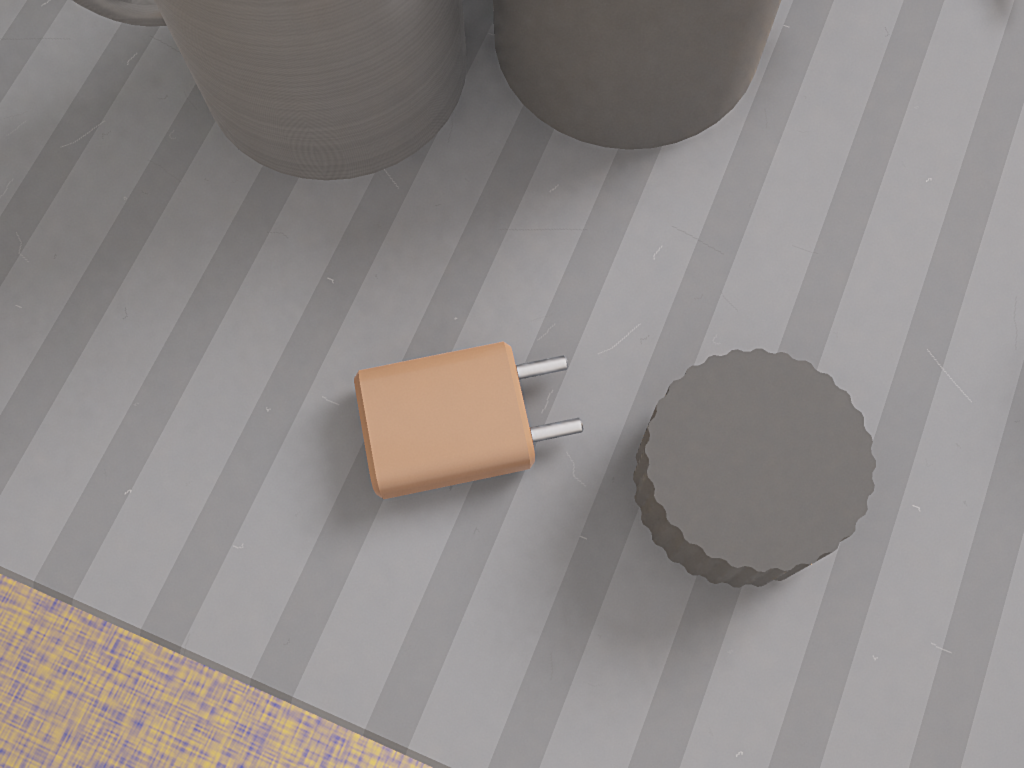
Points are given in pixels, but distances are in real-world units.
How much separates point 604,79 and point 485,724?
0.181 meters

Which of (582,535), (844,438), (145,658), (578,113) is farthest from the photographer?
(145,658)

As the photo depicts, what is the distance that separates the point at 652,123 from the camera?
0.317 meters

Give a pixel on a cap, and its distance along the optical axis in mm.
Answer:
(753, 468), 267 mm

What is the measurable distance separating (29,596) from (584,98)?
0.932 meters

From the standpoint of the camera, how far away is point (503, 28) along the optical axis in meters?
0.316

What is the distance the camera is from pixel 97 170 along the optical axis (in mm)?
330

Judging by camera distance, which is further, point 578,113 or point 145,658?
point 145,658

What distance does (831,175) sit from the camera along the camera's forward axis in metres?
0.327

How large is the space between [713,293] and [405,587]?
0.411ft

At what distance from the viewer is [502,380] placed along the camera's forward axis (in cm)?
29.0

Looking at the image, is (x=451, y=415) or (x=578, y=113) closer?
(x=451, y=415)

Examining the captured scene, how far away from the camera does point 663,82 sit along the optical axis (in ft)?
0.974

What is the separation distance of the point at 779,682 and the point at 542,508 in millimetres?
79

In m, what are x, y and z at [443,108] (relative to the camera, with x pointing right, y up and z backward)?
(-0.021, 0.086, -0.326)

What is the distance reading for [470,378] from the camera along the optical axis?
29.1 cm

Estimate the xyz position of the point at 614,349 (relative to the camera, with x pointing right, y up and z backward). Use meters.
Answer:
(0.030, 0.010, -0.310)

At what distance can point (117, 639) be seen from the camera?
1025 mm
